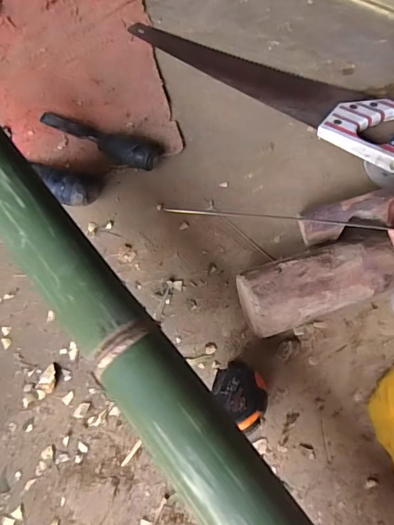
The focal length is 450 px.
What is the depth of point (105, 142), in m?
0.63
